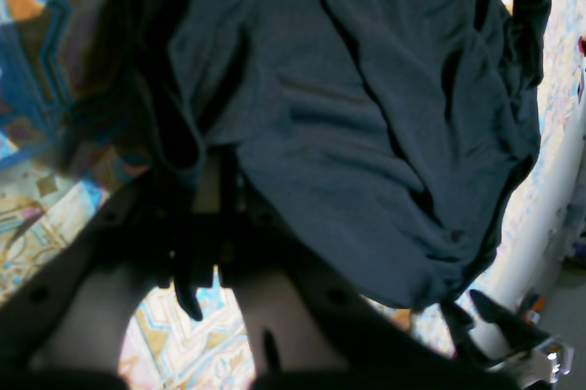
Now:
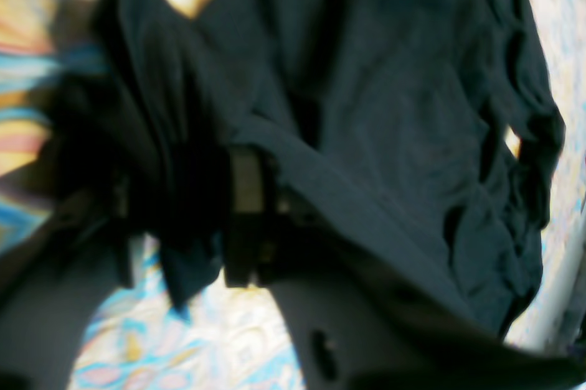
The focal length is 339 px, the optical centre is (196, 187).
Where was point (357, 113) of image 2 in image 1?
out of view
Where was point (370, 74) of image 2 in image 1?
out of view
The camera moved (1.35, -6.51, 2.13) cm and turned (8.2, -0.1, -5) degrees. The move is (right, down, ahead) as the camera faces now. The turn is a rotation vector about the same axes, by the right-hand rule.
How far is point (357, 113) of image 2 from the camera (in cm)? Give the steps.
Same point in image 1: out of view, so can't triangulate
Depth ≈ 17.4 cm
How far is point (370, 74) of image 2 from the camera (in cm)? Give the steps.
Same point in image 1: out of view, so can't triangulate
Depth ≈ 17.5 cm
